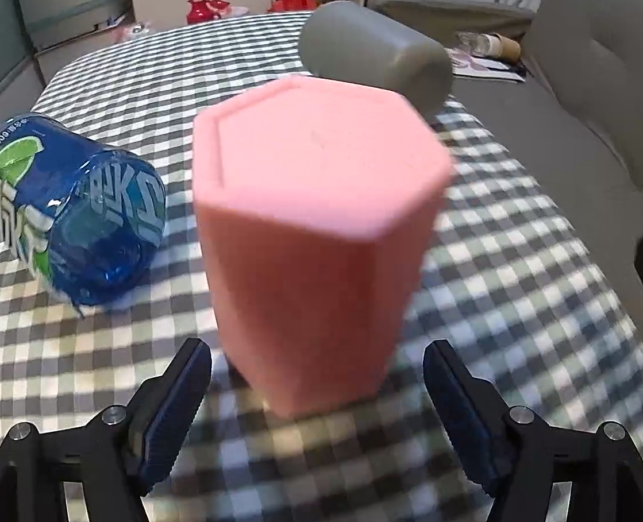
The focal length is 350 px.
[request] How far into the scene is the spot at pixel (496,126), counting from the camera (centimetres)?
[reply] Around 62.2 cm.
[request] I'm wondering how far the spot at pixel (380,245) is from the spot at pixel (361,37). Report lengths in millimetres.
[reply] Looks like 198 mm.
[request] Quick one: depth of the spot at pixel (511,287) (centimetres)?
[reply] Close to 15.5 cm.
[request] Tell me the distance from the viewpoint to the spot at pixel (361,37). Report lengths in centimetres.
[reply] It's 19.2 cm away.
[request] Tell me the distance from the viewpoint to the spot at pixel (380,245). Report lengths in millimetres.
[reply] Its depth is about 53 mm.
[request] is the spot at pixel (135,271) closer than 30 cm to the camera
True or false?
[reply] True
